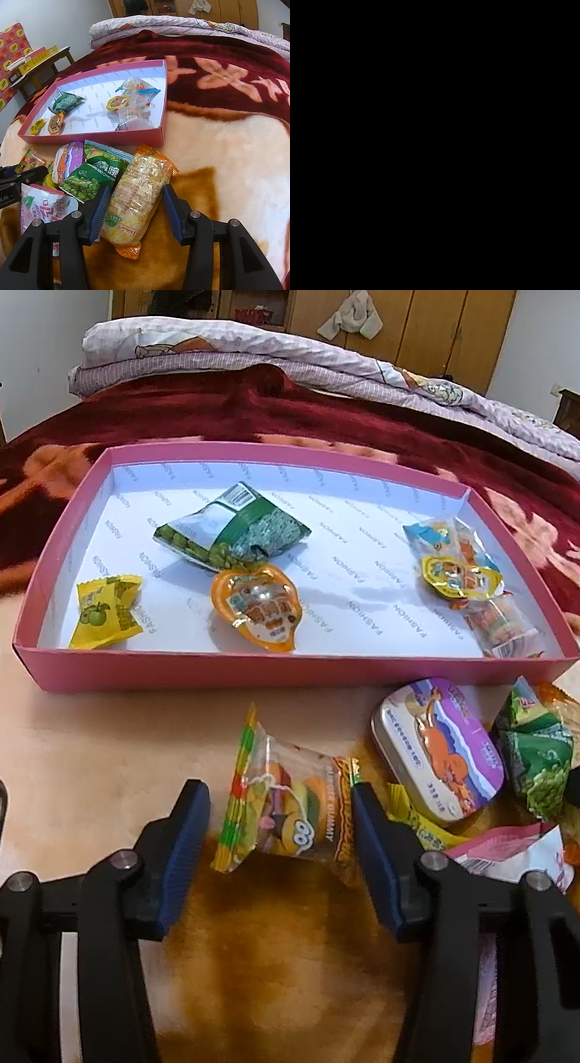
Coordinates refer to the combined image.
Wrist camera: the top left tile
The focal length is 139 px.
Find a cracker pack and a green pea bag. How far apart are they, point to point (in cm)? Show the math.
Cracker pack: pixel (136, 199), depth ≈ 10.7 cm
Green pea bag: pixel (93, 176), depth ≈ 12.3 cm
Gap across the image ≈ 4.3 cm
Depth gap = 12.3 - 10.7 = 1.6 cm
Straight-line distance = √(gap across the image² + depth gap²) = √(4.3² + 1.6²) = 4.6 cm
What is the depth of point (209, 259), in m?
0.041
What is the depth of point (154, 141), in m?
0.150
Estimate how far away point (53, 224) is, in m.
0.068
